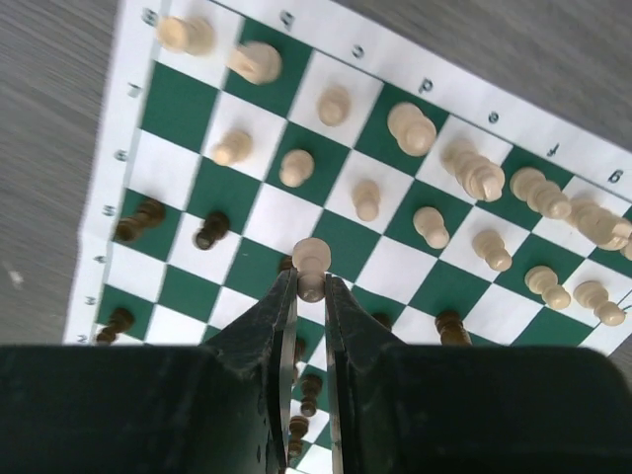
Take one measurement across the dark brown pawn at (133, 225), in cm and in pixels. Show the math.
Physical size ≈ 3.2 cm
Edges: (117, 238), (162, 204)
Size in pixels = √((162 - 117)² + (238 - 204)²) = 56 px
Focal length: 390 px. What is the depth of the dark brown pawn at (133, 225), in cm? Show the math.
Depth = focal length · physical size / size in pixels = 390 · 3.2 / 56 = 22.3 cm
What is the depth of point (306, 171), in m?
0.20
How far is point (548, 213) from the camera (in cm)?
16.9
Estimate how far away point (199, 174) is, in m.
0.22
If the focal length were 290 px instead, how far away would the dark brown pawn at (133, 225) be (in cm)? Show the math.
Depth = focal length · physical size / size in pixels = 290 · 3.2 / 56 = 16.6 cm
